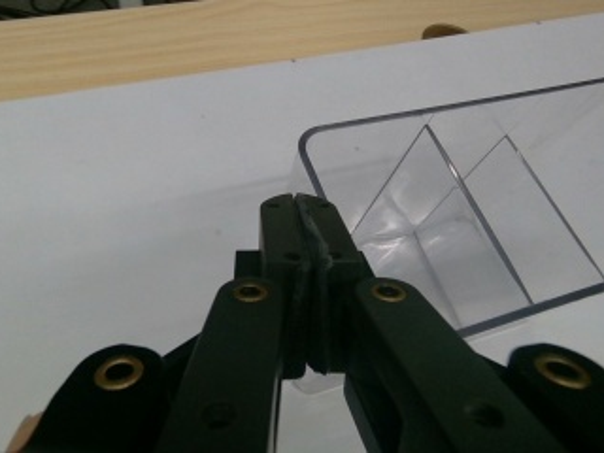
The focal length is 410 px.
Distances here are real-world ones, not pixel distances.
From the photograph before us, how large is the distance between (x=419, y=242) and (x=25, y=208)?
0.200m

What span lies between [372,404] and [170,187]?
16.5 cm

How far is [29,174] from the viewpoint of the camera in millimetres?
197

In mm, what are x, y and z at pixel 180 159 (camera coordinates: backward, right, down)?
(-217, -66, -36)

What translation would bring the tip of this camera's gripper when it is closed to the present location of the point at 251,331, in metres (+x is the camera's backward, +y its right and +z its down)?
(0.046, -0.008, 0.015)

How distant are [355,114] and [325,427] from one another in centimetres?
17.5

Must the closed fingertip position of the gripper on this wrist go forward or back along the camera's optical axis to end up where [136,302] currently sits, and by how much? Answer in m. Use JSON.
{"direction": "forward", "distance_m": 0.067}

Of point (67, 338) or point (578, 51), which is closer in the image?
point (67, 338)

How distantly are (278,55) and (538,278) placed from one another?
0.219 meters

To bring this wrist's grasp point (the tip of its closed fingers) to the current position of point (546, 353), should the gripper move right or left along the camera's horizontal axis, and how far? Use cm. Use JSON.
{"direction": "right", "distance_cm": 3.8}

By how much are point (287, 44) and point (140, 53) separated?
0.349 feet

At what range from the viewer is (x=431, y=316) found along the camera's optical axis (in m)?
0.072

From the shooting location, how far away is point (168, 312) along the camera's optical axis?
0.590 ft

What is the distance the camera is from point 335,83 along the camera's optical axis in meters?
0.263

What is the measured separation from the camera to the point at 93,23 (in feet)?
0.915

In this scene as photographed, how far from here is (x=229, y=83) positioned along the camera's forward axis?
0.248 m

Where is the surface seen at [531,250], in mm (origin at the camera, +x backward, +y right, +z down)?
(-232, 123, 13)

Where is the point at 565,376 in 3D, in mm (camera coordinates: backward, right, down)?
(-64, 39, 22)

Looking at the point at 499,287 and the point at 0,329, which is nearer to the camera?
the point at 0,329

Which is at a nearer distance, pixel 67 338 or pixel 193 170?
pixel 67 338

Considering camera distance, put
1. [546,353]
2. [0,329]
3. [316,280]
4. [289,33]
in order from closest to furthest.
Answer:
[546,353] < [316,280] < [0,329] < [289,33]

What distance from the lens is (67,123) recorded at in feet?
0.703

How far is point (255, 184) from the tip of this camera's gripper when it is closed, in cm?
11.2

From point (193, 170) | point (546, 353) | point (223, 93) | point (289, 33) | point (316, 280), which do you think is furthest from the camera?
point (289, 33)

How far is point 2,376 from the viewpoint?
155mm

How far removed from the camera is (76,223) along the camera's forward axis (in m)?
0.190

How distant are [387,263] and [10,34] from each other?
0.289 meters
